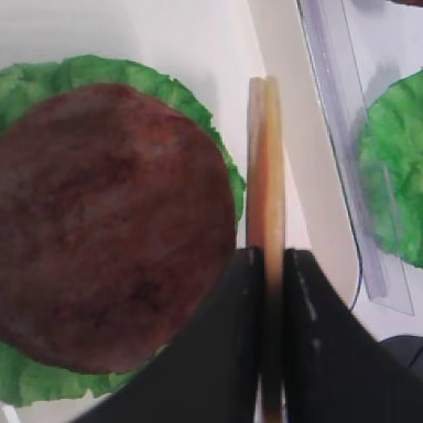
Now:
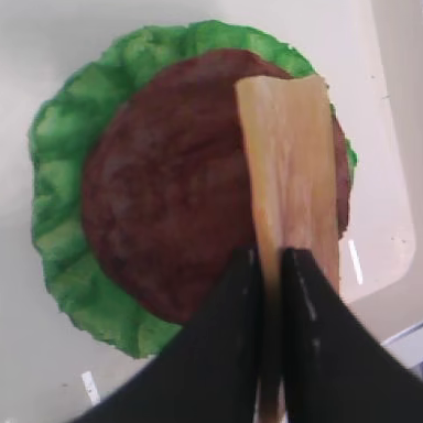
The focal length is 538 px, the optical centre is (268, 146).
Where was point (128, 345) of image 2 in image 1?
[9, 394]
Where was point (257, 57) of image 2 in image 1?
[132, 90]
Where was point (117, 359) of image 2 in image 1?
[3, 408]
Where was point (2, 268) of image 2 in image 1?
out of view
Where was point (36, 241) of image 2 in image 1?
out of view
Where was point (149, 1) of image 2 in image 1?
[21, 35]
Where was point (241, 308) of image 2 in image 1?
on the gripper
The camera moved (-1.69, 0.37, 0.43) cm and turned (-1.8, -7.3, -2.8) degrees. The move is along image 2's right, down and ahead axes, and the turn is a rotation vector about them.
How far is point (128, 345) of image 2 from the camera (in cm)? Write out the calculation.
In image 1: (9, 394)
Lens distortion: small
Without the rotation = (9, 394) rotated by (1.8, 7.3, 2.8) degrees = (81, 351)
Disparity in x = 81 − 128 = -47 px
Pixels from centre = 81 − 268 = -187 px
Depth = (focal length × move right − pixels from centre × move ahead) / disparity = (538 × (-1.69) − (-187) × 0.43) / (-47) = (-909.22 − (-80.41)) / (-47) = -828.81 / (-47) = 17.6 cm
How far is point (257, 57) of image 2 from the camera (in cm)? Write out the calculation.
In image 1: (132, 90)
Lens distortion: small
Without the rotation = (132, 90) rotated by (1.8, 7.3, 2.8) degrees = (206, 70)
Disparity in x = 206 − 257 = -51 px
Pixels from centre = 206 − 268 = -62 px
Depth = (focal length × move right − pixels from centre × move ahead) / disparity = (538 × (-1.69) − (-62) × 0.43) / (-51) = (-909.22 − (-26.66)) / (-51) = -882.56 / (-51) = 17.3 cm
